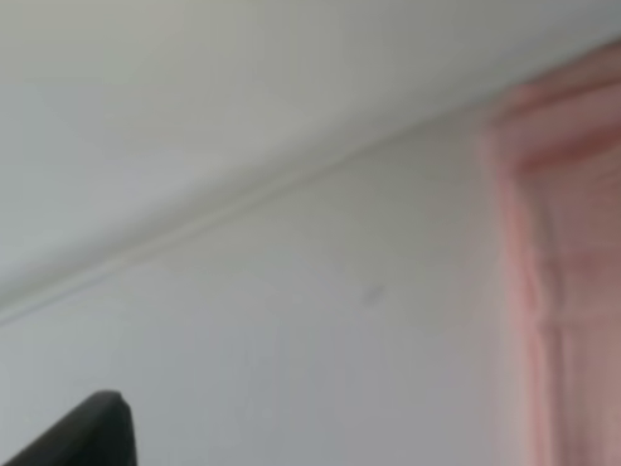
distance the spot at [292, 299] and the spot at [91, 210]
a) 10.8 cm
b) 5.1 cm
b) 5.1 cm

Depth order question: does the spot at [399, 350] come after the spot at [282, 40] going away from the camera?
a) Yes
b) No
a) Yes

Distance of the spot at [598, 17] from the lens?
a) 16.5 cm
b) 2.3 cm
c) 4.4 cm
d) 8.6 cm
a) 16.5 cm

Range to the spot at [372, 150]?
a) 61.7 cm
b) 17.7 cm
c) 33.1 cm
b) 17.7 cm

Is the spot at [292, 299] out past 30 cm from the camera?
a) No
b) Yes
a) No

Find the distance between the spot at [556, 315] and the camera.
a) 8.9 cm
b) 19.2 cm
b) 19.2 cm

Give me the range from the camera to the spot at [91, 210].
a) 9.4 cm
b) 17.4 cm
b) 17.4 cm

